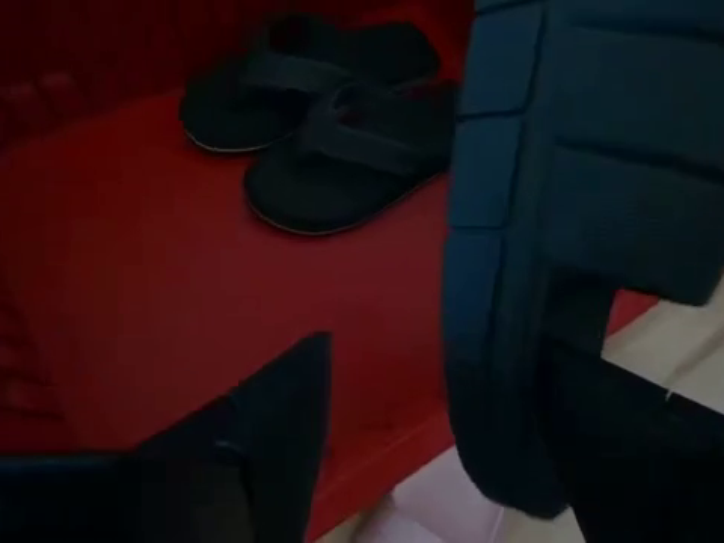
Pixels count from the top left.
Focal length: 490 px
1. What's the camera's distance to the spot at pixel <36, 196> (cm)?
~46.9 cm
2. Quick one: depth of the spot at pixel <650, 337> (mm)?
~474 mm
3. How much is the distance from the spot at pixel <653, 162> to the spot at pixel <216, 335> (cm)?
~40.2 cm
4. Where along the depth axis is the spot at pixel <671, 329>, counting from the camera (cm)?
~47.9 cm
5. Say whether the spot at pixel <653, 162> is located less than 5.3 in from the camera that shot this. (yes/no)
yes
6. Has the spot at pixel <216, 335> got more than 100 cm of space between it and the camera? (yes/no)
no
